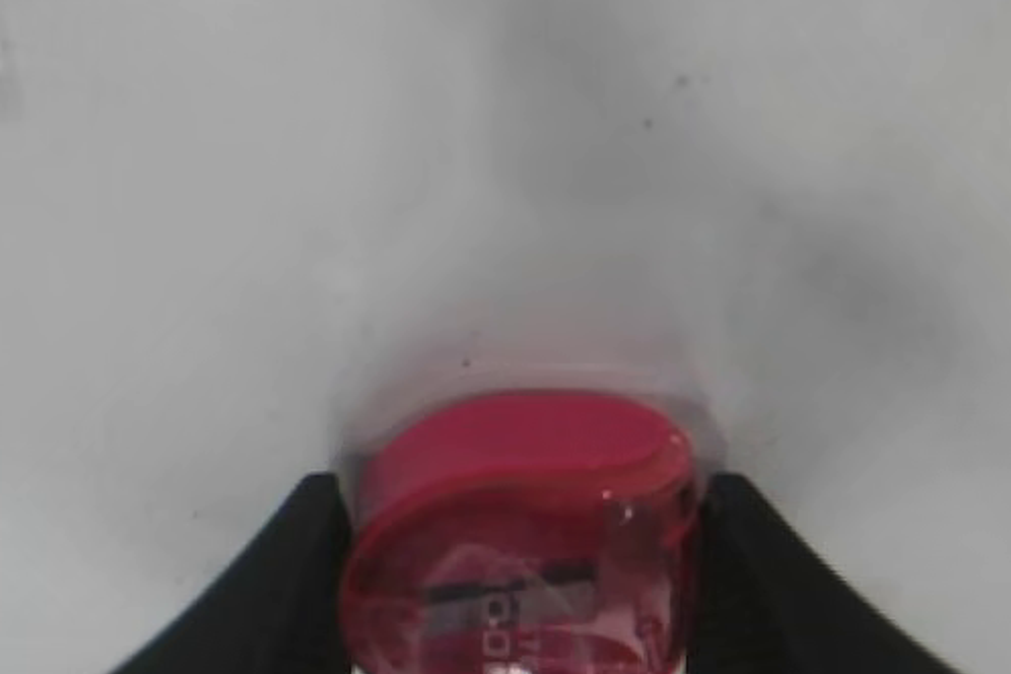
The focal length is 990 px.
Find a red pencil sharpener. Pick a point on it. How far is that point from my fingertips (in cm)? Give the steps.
Where the fingertips would meet: at (515, 501), depth ≈ 12.1 cm
Red pencil sharpener: at (518, 579), depth ≈ 10.8 cm
Forward = object depth − fingertip depth = 10.8 − 12.1 = -1.3 cm
Right of the fingertips ≈ 0.0 cm
Down from the fingertips ≈ 0.6 cm
Distance = √(forward² + right² + down²) = √((-1.3)² + 0.0² + 0.6²) = 1.4 cm
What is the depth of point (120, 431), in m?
0.121
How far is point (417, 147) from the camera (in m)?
0.106
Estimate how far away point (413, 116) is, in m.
0.105
